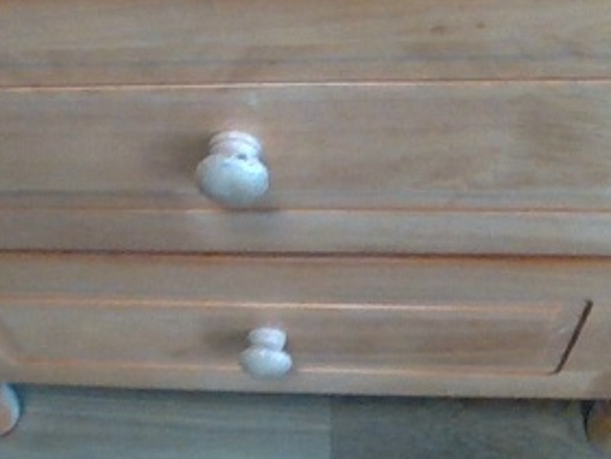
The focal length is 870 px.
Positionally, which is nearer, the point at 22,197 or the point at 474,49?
the point at 474,49

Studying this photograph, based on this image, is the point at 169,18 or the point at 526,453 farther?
the point at 526,453

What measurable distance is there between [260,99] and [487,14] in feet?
0.248

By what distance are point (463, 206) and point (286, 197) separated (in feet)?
0.215

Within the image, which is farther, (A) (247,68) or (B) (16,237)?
(B) (16,237)

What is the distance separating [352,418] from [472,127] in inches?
13.73

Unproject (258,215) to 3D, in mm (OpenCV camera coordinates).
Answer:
(-18, -6, 335)

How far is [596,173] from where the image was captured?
1.005ft

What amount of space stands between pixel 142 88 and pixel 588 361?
27.4cm

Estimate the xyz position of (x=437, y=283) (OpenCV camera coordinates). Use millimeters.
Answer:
(56, 23, 376)

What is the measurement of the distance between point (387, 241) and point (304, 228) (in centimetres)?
3.4

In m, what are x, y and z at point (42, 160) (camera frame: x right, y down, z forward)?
(-0.096, -0.025, 0.313)

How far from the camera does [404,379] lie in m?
0.467

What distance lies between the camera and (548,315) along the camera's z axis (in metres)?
0.398

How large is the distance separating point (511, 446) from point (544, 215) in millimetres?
298

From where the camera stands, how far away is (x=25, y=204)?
33.7 cm

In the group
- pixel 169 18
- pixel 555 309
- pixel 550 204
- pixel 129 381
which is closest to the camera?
pixel 169 18

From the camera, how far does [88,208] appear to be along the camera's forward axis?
338mm

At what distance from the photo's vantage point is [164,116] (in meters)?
0.289

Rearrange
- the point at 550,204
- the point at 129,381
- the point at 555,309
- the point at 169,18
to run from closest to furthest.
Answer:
the point at 169,18 < the point at 550,204 < the point at 555,309 < the point at 129,381

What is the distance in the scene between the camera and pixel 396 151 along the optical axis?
299 millimetres

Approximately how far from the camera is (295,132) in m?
0.292

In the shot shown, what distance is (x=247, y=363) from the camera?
417 millimetres
